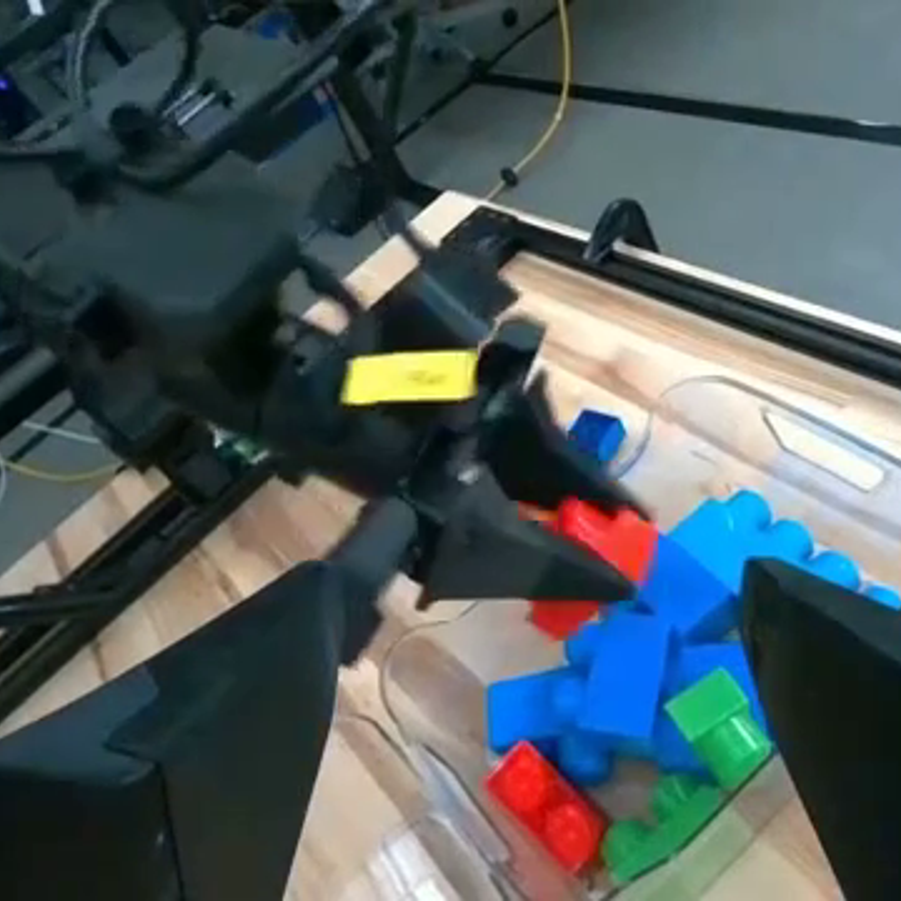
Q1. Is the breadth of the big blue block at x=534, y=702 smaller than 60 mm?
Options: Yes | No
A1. Yes

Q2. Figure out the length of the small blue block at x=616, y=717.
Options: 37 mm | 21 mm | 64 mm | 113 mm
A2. 64 mm

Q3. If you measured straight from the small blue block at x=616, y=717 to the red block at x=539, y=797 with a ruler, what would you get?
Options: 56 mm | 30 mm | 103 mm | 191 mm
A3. 56 mm

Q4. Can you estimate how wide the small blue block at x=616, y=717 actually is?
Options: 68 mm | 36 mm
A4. 36 mm

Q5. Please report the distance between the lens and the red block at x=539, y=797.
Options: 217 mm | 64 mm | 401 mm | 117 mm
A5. 401 mm

